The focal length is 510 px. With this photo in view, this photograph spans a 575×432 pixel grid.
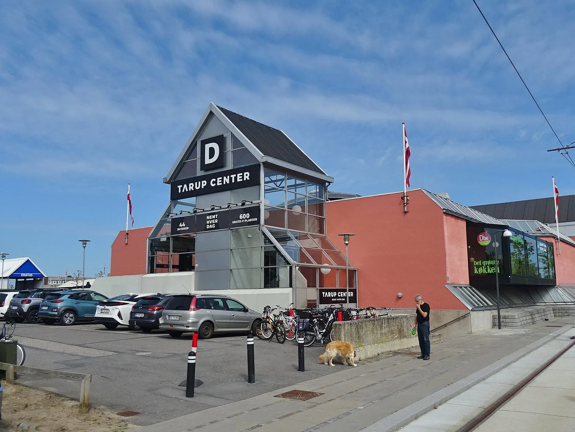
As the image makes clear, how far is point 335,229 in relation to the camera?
28.5m

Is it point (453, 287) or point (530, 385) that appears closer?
point (530, 385)

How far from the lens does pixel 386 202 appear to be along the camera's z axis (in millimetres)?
26431

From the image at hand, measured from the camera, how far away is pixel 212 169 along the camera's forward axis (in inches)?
1120

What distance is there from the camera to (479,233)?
2890cm

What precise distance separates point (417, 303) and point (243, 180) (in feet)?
50.0

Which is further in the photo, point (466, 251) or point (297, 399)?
point (466, 251)

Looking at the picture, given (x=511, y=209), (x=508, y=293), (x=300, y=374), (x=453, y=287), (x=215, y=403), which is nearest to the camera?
(x=215, y=403)

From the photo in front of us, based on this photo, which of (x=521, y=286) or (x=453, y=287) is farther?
(x=521, y=286)

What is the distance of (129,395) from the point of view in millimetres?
8921

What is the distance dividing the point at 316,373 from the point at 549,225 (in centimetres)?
5215

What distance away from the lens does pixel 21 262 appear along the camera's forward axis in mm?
50107

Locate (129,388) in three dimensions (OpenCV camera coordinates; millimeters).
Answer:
(-2864, 3138, 9470)

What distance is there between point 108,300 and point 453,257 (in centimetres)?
1593

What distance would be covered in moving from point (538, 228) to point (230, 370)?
4489 centimetres

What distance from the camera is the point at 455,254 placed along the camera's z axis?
81.7ft

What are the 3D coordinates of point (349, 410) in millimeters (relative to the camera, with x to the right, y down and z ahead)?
(960, 2987, 7780)

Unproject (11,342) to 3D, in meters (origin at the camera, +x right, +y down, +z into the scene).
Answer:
(-5.33, 2.46, 10.19)

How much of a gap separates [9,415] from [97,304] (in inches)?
627

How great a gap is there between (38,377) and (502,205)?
69229 millimetres

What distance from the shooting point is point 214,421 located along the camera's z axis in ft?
23.8

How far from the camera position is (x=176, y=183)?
30.2 m

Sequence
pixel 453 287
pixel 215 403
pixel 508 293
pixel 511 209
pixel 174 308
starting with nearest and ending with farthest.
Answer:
pixel 215 403, pixel 174 308, pixel 453 287, pixel 508 293, pixel 511 209
